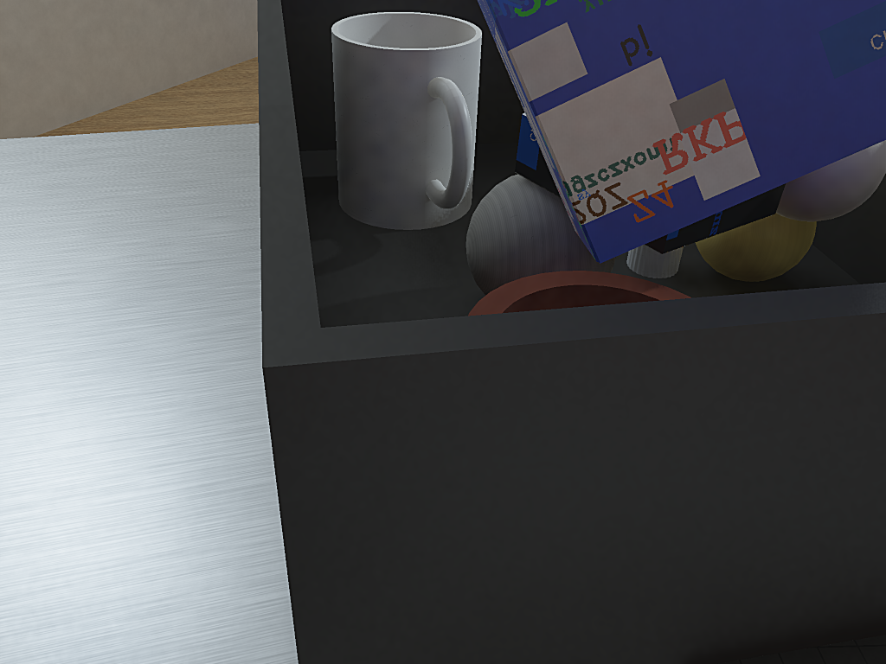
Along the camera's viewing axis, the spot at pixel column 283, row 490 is 5.9 inches out.
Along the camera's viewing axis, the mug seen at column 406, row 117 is 15.5 inches out.
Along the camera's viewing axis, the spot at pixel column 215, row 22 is 137.2 inches out.
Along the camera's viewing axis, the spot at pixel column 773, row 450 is 6.8 inches out.
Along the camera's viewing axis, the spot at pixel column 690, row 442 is 6.5 inches out.
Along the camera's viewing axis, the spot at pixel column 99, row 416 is 11.8 inches out.
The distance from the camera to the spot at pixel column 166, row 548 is 9.9 inches.
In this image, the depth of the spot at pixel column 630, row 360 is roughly 5.9 inches.
